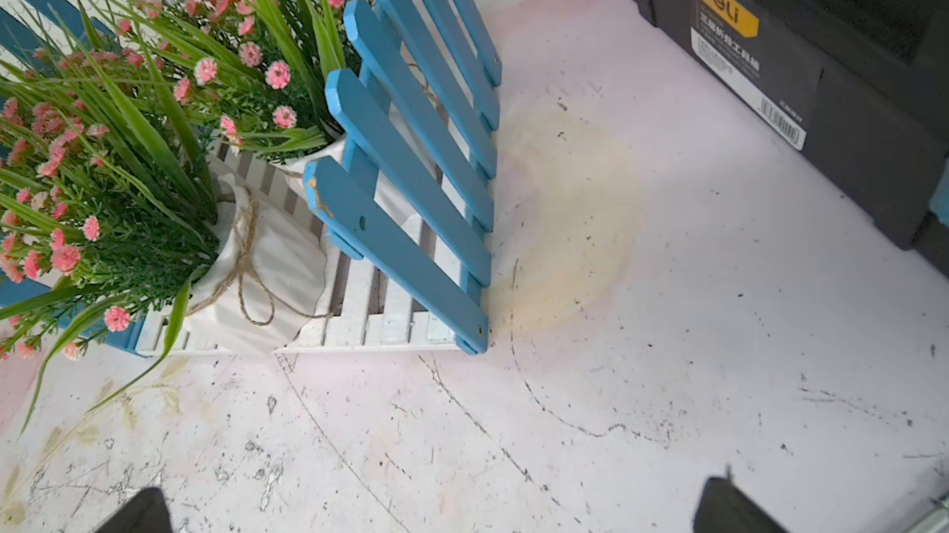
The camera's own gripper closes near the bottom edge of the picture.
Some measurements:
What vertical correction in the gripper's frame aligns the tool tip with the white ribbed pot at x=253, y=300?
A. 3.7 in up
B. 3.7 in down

B

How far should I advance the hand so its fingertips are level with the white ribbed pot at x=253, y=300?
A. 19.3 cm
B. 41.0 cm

A

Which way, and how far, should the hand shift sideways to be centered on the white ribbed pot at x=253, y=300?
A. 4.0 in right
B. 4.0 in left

B

